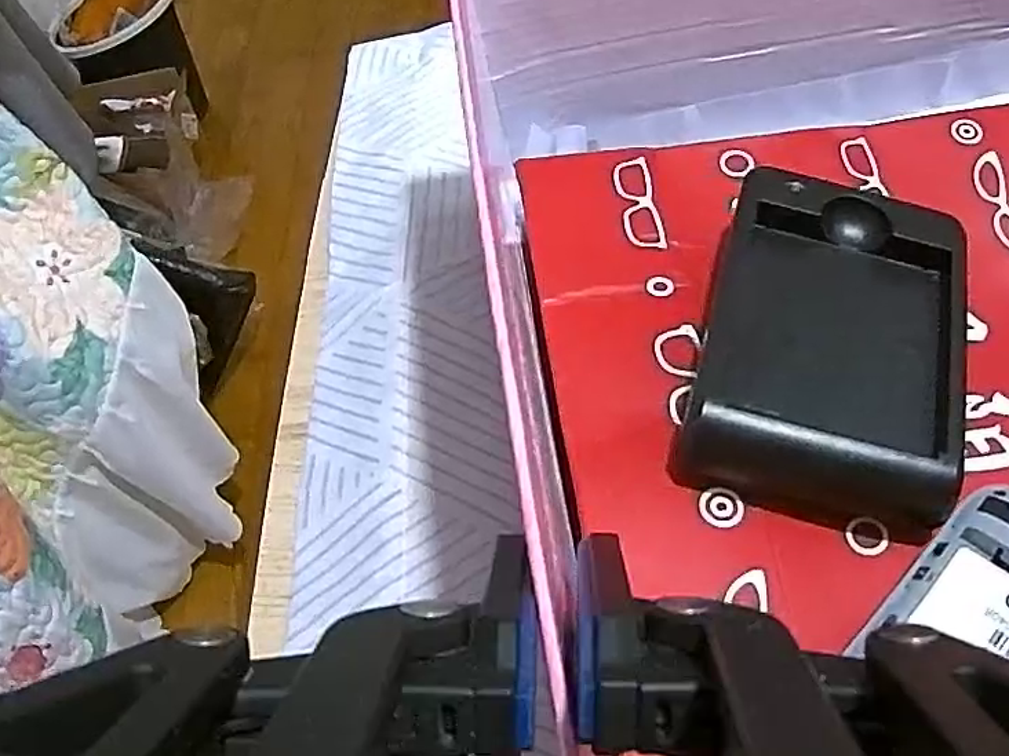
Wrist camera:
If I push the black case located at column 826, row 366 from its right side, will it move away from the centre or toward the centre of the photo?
toward the centre
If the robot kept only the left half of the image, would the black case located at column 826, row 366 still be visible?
no
